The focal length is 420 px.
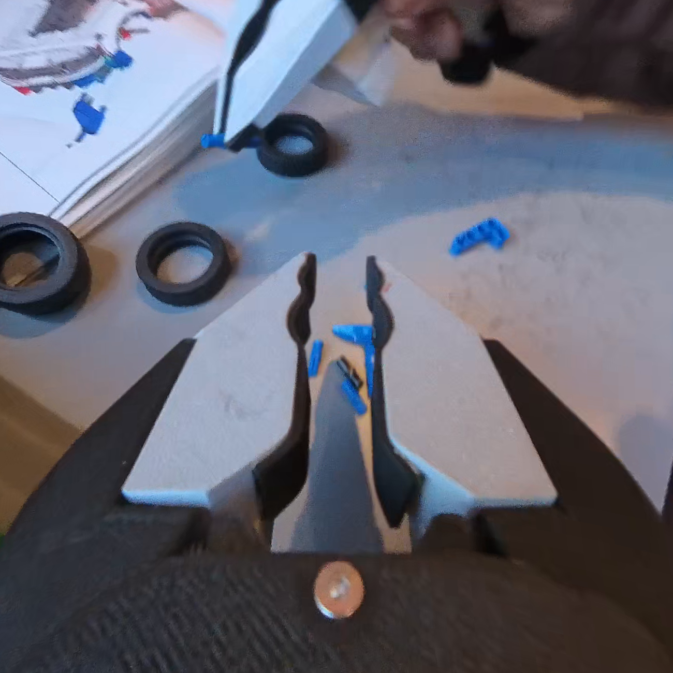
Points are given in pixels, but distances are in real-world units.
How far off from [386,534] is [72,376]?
15.0cm

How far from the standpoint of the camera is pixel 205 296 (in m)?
0.202

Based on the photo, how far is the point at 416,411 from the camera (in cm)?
7.9

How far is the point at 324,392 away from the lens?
19.2 cm

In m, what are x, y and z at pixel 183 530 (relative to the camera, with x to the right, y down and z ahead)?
(-0.022, 0.027, 0.063)

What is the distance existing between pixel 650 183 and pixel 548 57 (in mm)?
112

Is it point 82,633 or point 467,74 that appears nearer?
point 82,633

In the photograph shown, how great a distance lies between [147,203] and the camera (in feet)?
0.748

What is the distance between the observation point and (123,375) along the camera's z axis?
190mm

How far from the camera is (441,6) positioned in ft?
0.566

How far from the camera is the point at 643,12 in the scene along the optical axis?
0.182 meters

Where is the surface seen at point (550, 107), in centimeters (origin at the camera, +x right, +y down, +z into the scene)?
(15.2, -16.4, 28.0)

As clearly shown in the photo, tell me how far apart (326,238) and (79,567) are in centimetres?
18.9

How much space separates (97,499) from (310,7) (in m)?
0.149

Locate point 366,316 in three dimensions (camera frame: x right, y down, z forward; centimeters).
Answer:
(1.5, -1.2, 20.8)

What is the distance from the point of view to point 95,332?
19.7 cm

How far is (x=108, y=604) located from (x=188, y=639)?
11 mm

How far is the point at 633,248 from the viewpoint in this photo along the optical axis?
0.767 ft

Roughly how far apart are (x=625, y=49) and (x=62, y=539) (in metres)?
0.298
